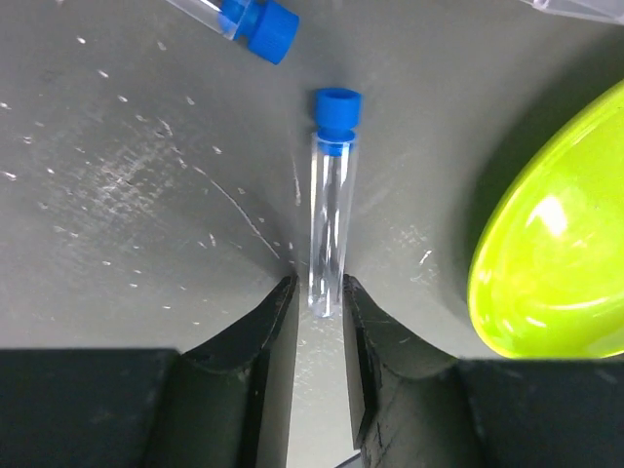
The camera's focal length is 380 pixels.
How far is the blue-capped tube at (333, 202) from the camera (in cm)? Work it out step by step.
True size ≈ 1.3 cm
Endpoints: (312, 201), (350, 204)
Size in the image = √((350 − 312)² + (204 − 201)²) = 38 px
Distance from the camera = focal length × true size ÷ size in the image = 380 × 1.3 ÷ 38 = 13.0 cm
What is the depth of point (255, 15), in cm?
8.8
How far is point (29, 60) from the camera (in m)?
0.093
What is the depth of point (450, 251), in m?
0.155
